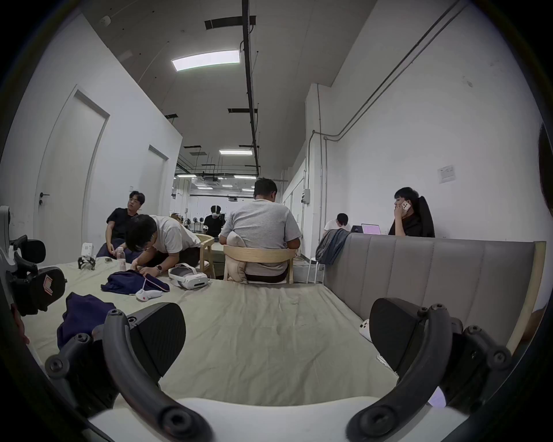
(1) How far off is point (411, 267) from whoever took this picture?
Solution: Point (411, 267) sits about 379 mm away.
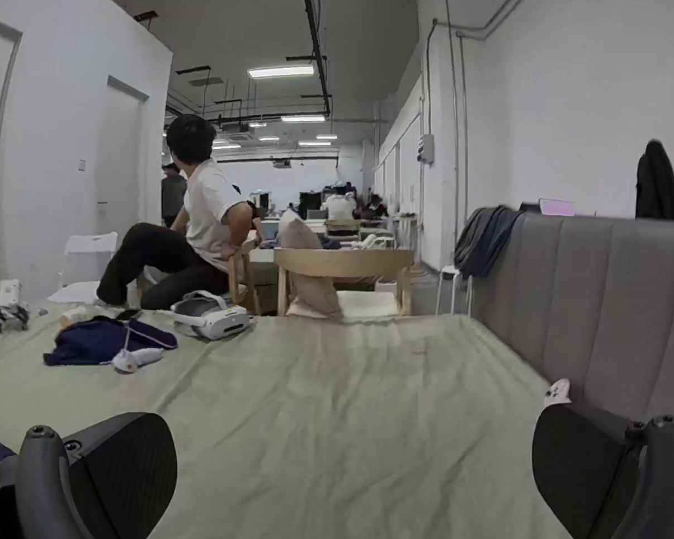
(2) How far off is point (188, 499) from whoever took this picture?
Solution: Point (188, 499) sits about 335 mm away.
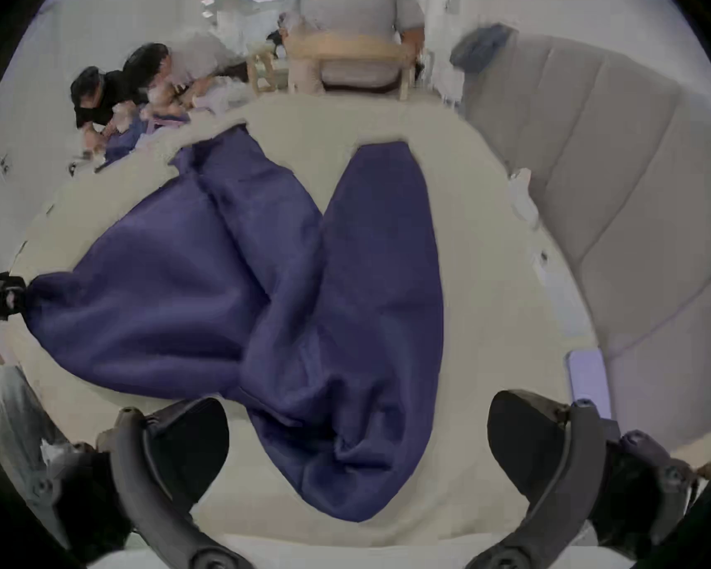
(3) How far off is point (305, 149) from whoever took this picture?
Solution: Point (305, 149) sits about 399 mm away.
